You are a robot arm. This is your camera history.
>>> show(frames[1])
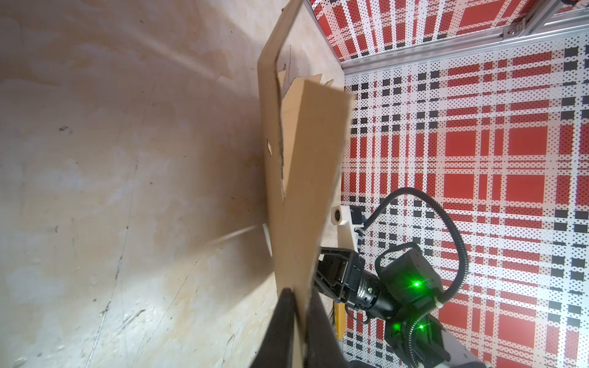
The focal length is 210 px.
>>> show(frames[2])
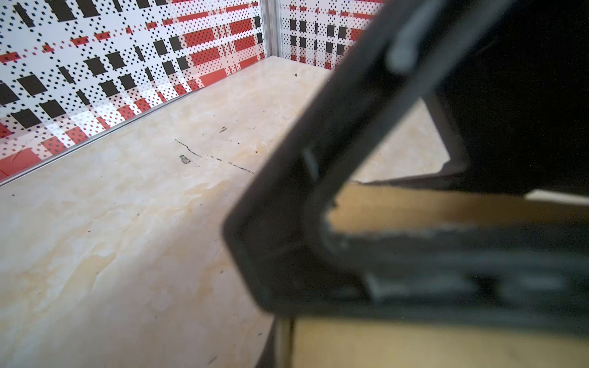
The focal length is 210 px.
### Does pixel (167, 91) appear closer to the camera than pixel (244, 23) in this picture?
yes

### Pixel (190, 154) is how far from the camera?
around 289 millimeters

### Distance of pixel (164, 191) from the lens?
around 245 millimeters

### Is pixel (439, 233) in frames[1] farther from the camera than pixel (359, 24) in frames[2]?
yes

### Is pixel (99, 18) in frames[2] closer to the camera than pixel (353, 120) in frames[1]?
yes

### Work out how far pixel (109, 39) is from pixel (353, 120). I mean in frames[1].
around 687 millimeters

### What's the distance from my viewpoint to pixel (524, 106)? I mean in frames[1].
around 539 millimeters

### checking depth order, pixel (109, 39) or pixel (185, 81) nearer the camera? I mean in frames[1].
pixel (109, 39)

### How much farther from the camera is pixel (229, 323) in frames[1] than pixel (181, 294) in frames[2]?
81 millimeters

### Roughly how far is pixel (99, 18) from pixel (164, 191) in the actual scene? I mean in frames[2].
around 290 millimeters

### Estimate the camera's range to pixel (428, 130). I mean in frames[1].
around 638 millimeters

